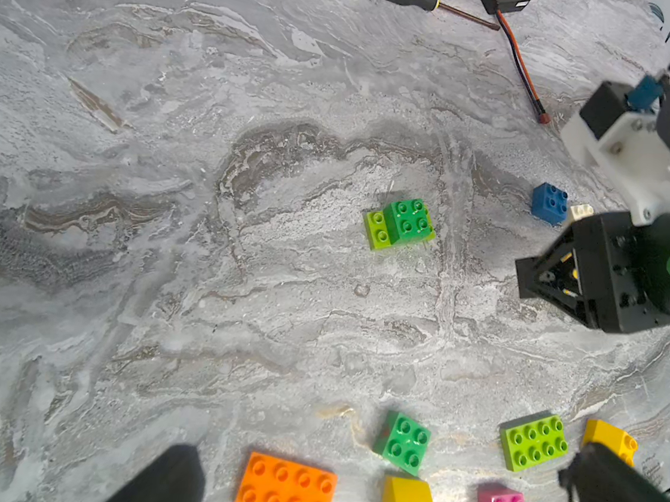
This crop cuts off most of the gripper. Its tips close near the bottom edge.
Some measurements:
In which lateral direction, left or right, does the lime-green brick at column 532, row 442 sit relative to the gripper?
right
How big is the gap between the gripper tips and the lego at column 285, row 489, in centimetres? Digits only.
21.8
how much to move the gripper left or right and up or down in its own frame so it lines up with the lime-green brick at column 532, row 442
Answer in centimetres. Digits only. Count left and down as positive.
(-12.6, 22.1)
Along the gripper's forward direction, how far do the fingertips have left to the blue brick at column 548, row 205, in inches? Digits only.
13.5
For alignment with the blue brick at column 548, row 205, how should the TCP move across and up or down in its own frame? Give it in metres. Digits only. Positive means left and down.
(-0.172, 0.077)
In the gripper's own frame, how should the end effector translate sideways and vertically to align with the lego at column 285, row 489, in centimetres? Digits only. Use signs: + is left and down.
(7.1, 17.5)
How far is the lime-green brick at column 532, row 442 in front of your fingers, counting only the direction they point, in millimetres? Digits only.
178
